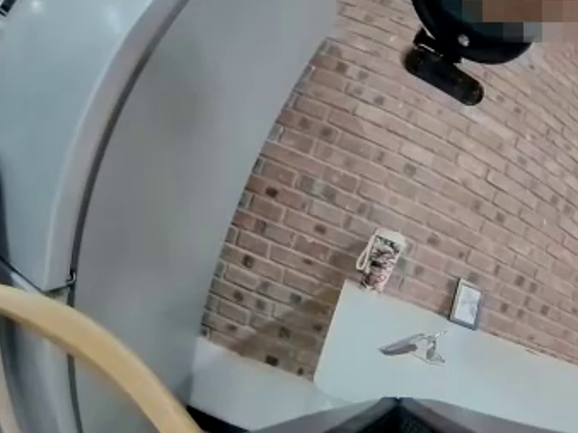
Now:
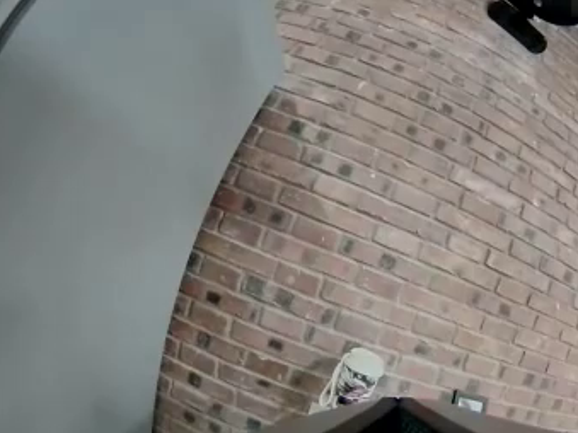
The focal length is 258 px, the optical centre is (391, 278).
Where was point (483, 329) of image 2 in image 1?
[482, 231]
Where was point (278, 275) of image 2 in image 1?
[326, 175]
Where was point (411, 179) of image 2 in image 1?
[429, 110]
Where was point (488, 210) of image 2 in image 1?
[489, 138]
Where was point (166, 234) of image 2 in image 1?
[252, 129]
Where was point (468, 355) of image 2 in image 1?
[469, 250]
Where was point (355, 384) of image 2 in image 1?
[385, 249]
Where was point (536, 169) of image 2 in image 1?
[529, 111]
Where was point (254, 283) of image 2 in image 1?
[307, 181]
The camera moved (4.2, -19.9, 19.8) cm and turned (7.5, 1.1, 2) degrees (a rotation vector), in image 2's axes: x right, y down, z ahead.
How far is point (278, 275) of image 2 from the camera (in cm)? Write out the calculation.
In image 1: (326, 175)
Lens distortion: too large to triangulate
Depth ≈ 57.7 cm
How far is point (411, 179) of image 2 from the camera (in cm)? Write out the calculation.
In image 1: (429, 110)
Lens distortion: too large to triangulate
Depth ≈ 62.3 cm
